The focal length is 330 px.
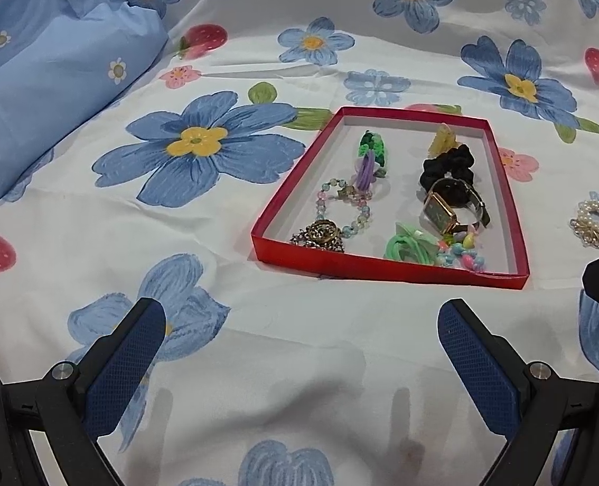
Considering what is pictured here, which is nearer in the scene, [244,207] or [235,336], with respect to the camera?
[235,336]

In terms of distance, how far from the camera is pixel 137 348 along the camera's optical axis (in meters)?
0.09

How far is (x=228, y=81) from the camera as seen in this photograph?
524 mm

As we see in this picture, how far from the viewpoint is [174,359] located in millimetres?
150

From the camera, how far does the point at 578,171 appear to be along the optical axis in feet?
1.04

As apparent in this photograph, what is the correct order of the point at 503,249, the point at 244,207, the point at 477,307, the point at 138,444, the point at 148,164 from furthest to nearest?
the point at 148,164
the point at 244,207
the point at 503,249
the point at 477,307
the point at 138,444

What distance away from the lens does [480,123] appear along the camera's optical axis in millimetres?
376

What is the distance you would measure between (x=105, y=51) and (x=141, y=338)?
24.09 inches

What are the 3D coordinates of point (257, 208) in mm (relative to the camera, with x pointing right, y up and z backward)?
(-40, 33, -306)

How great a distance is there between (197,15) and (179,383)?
0.71 m

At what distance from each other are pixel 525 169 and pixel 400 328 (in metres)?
0.32

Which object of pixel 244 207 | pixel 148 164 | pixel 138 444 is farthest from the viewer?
pixel 148 164

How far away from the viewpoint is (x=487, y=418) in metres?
0.07

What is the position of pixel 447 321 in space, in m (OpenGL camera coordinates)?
(0.052, -0.029, -0.105)

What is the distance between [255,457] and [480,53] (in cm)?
72.5

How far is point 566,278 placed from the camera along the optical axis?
0.20 metres

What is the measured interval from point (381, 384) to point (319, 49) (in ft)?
1.91

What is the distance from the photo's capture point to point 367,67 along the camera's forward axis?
519 mm

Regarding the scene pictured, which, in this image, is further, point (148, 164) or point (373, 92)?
point (373, 92)

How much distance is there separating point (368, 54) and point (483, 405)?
1.992ft

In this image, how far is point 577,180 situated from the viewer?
12.03 inches

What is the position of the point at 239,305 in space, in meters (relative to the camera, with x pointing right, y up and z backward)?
(-0.033, -0.034, -0.173)

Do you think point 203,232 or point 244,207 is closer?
point 203,232
